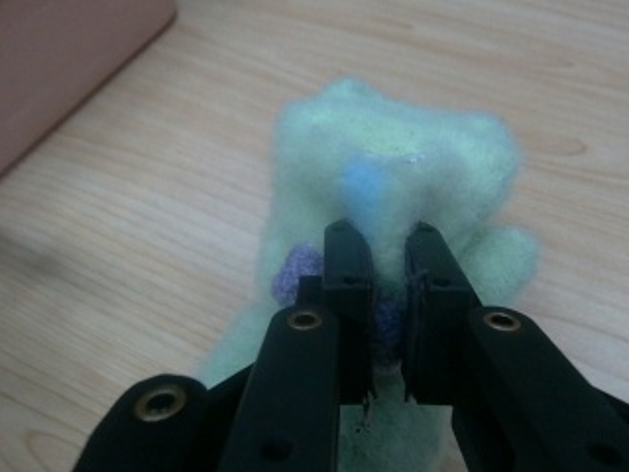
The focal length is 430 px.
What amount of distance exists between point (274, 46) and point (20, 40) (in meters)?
0.13

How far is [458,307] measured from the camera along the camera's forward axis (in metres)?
0.07

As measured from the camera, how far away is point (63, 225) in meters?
0.21

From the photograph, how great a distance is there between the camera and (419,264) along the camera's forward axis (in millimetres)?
83

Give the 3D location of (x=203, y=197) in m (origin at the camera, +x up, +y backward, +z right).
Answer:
(0.019, -0.211, -0.054)

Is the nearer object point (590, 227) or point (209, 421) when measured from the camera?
point (209, 421)

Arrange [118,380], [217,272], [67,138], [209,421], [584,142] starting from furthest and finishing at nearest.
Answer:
1. [67,138]
2. [584,142]
3. [217,272]
4. [118,380]
5. [209,421]

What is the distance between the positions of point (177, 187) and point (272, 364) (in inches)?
6.73

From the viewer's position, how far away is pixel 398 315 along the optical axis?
9.0cm

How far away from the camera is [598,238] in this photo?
0.600 feet

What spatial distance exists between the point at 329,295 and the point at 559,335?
0.430ft

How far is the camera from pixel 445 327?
0.246 ft

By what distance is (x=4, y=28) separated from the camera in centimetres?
19.6

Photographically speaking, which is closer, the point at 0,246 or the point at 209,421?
the point at 209,421

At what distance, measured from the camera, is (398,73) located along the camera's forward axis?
0.812ft

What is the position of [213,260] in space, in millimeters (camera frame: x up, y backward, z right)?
(-11, -193, -45)

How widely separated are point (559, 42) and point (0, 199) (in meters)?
0.32
